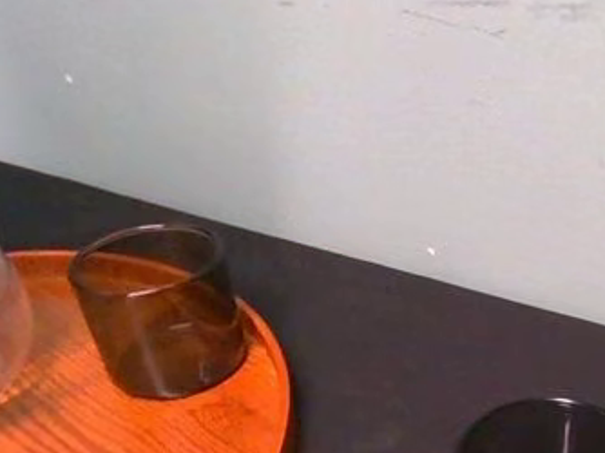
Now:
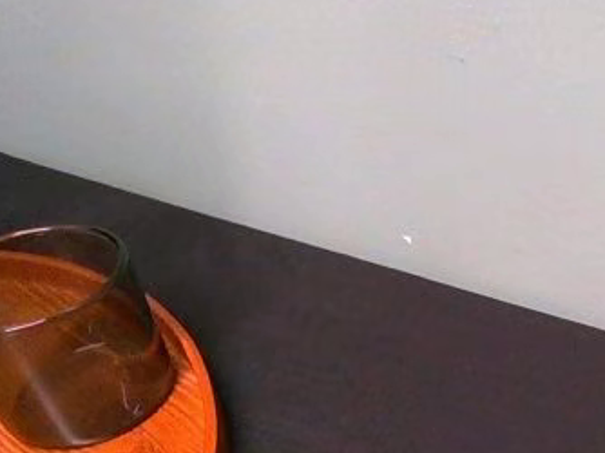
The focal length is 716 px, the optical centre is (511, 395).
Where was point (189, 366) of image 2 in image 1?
[260, 342]
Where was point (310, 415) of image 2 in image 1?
[357, 380]
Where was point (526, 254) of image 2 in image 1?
[530, 261]
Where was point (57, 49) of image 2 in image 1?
[142, 96]
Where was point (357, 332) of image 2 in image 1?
[391, 321]
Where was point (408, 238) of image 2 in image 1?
[431, 250]
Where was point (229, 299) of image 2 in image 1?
[283, 296]
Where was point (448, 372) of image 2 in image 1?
[467, 351]
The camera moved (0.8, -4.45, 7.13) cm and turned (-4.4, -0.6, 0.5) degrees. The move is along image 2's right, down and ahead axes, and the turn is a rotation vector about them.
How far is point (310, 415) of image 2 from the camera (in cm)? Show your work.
Same point in image 1: (357, 380)
Lens distortion: small
With the camera's turn undone = (357, 380) rotated by (4.4, 0.6, -0.5) degrees = (364, 326)
Parallax in y = 326 - 415 = -89 px
Pixels from centre = 326 - 395 = -69 px
Depth = (focal length · move down - pixels from centre · move ahead) / parallax = (716 · (-4.45) - (-69) · 7.13) / (-89) = (-3186.2 - (-491.97)) / (-89) = -2694.23 / (-89) = 30.3 cm
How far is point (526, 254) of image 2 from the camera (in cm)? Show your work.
Same point in image 1: (530, 261)
Lens distortion: small
With the camera's turn undone = (530, 261) rotated by (4.4, 0.6, -0.5) degrees = (536, 203)
Parallax in y = 203 - 254 = -51 px
Pixels from centre = 203 - 395 = -192 px
Depth = (focal length · move down - pixels from centre · move ahead) / parallax = (716 · (-4.45) - (-192) · 7.13) / (-51) = (-3186.2 - (-1368.96)) / (-51) = -1817.24 / (-51) = 35.6 cm
